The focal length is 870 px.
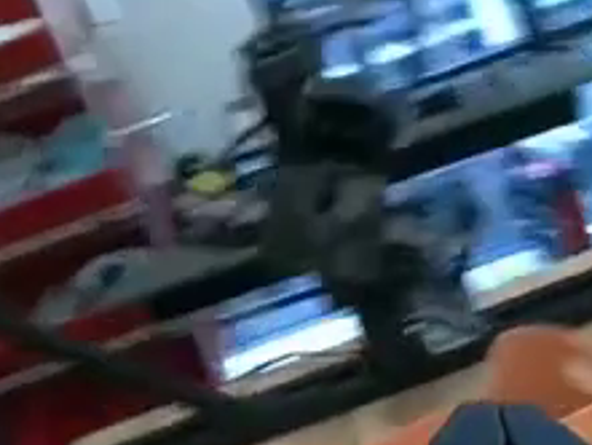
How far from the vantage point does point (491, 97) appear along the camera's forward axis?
1206 millimetres

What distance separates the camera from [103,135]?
8.150 feet

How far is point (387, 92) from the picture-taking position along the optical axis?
1.740 feet

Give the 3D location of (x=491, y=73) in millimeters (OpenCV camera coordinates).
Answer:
(302, -228, 1326)

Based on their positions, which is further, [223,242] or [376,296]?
[376,296]

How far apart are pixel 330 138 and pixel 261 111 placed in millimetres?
78

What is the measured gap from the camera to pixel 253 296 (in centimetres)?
126.9

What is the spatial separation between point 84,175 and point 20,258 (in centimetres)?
30.6

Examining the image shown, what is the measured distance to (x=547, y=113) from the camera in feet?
3.77

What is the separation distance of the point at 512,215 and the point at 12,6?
6.847 feet

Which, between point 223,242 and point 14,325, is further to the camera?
point 14,325

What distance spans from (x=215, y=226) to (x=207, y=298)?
732mm

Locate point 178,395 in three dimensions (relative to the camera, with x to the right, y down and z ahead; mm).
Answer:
(-97, 146, 745)

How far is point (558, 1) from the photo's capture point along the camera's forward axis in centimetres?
346.6

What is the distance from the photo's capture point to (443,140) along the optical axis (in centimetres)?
116.0

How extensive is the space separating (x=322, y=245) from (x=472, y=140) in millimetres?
727

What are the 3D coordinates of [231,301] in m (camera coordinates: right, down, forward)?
(-0.087, 0.114, 1.270)

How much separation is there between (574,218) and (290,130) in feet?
9.44

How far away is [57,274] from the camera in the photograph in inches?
99.97

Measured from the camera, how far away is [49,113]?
2.55 metres
